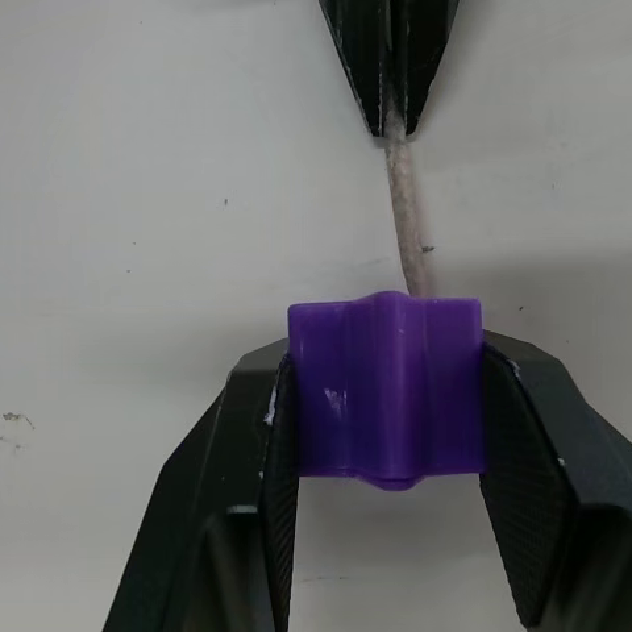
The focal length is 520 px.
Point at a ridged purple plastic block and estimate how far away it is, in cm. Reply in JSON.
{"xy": [389, 361], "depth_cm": 7.7}
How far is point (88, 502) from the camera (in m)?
0.110
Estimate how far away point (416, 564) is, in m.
0.079
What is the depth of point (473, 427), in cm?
8.2
